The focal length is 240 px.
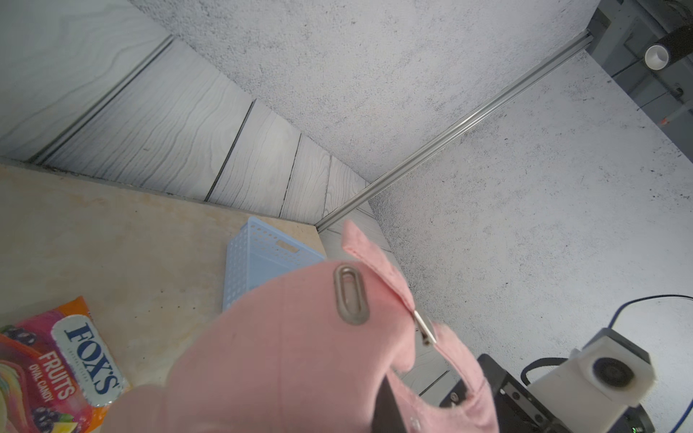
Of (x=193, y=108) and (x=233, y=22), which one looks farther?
(x=193, y=108)

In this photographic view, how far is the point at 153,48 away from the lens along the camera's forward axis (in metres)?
0.284

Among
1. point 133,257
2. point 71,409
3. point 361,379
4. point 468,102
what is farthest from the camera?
point 468,102

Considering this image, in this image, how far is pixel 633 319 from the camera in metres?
0.557

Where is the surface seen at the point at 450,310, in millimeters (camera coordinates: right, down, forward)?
(285, 226, 724)

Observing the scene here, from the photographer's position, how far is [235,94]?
372mm

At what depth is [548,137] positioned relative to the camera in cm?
65.5

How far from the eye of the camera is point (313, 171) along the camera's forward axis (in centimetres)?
62.1

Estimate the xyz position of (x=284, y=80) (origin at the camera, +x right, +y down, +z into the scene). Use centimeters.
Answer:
(-11.4, -22.6, 39.2)

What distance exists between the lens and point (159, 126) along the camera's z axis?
355mm

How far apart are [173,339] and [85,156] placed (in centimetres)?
26.9

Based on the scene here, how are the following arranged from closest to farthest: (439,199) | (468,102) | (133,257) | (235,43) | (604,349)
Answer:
(604,349) < (235,43) < (133,257) < (468,102) < (439,199)

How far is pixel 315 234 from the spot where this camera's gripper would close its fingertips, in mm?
781

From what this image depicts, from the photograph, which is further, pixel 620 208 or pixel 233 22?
pixel 620 208

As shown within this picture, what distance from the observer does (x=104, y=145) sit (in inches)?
13.35

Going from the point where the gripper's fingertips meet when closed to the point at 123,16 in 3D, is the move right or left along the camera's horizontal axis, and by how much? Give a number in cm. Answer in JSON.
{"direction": "left", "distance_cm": 24.0}

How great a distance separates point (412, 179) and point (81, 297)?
0.762 m

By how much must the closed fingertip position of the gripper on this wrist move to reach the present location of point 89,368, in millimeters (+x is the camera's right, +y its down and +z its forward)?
(-279, 85, 157)

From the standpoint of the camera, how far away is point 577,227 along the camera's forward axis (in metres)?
0.613

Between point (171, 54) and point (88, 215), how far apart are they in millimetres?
235

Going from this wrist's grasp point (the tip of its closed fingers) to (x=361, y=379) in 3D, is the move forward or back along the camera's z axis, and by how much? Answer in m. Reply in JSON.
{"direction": "back", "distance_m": 0.023}

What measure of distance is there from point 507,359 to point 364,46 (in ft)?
2.534

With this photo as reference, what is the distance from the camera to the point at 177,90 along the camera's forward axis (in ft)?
1.081

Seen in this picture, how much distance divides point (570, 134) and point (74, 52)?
942mm

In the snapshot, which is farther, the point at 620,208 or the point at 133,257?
the point at 620,208

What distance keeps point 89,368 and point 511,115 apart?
960 mm

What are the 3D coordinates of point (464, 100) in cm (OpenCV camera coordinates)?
(29.4, -32.4, 64.9)
